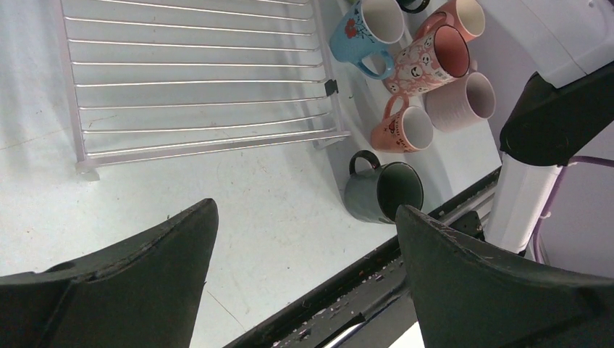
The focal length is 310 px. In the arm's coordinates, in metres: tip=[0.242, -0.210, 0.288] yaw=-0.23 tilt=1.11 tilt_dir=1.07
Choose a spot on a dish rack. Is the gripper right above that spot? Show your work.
Dish rack: pixel (199, 76)
Going straight down, the gripper lands at: (202, 220)
Offset right in the picture ≈ -0.014 m
Offset up in the picture ≈ 0.189 m
Picture right, in the arm's axes = (cos(yaw), sin(yaw)) = (cos(-0.23), sin(-0.23)) = (0.974, -0.228)
Picture up, in the arm's axes = (-sin(yaw), cos(yaw)) = (0.228, 0.974)
Move = offset right * picture right + offset up * picture up = -0.014 * (0.974, -0.228) + 0.189 * (0.228, 0.974) = (0.029, 0.187) m
New position = tip + move = (0.242, -0.210) + (0.029, 0.187) = (0.271, -0.023) m
Length of the move = sqrt(0.029^2 + 0.187^2) = 0.189 m
Lined up (within 0.02 m)? 0.189 >= 0.02, so no
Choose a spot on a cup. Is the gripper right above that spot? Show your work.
Cup: pixel (361, 45)
Going straight down, the gripper lands at: (202, 220)
Offset right in the picture ≈ 0.201 m
Offset up in the picture ≈ 0.253 m
Picture right, in the arm's axes = (cos(yaw), sin(yaw)) = (cos(-0.23), sin(-0.23)) = (0.974, -0.228)
Picture up, in the arm's axes = (-sin(yaw), cos(yaw)) = (0.228, 0.974)
Move = offset right * picture right + offset up * picture up = 0.201 * (0.974, -0.228) + 0.253 * (0.228, 0.974) = (0.253, 0.201) m
New position = tip + move = (0.242, -0.210) + (0.253, 0.201) = (0.495, -0.009) m
Length of the move = sqrt(0.253^2 + 0.201^2) = 0.323 m
Lined up (within 0.02 m)? 0.323 >= 0.02, so no
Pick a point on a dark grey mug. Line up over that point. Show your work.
Dark grey mug: pixel (371, 199)
Going straight down, the gripper lands at: (202, 220)
Offset right in the picture ≈ 0.213 m
Offset up in the picture ≈ 0.026 m
Picture right, in the arm's axes = (cos(yaw), sin(yaw)) = (cos(-0.23), sin(-0.23)) = (0.974, -0.228)
Picture up, in the arm's axes = (-sin(yaw), cos(yaw)) = (0.228, 0.974)
Move = offset right * picture right + offset up * picture up = 0.213 * (0.974, -0.228) + 0.026 * (0.228, 0.974) = (0.213, -0.023) m
New position = tip + move = (0.242, -0.210) + (0.213, -0.023) = (0.455, -0.233) m
Length of the move = sqrt(0.213^2 + (-0.023)^2) = 0.214 m
Lined up before moving (within 0.02 m)? 0.214 >= 0.02, so no
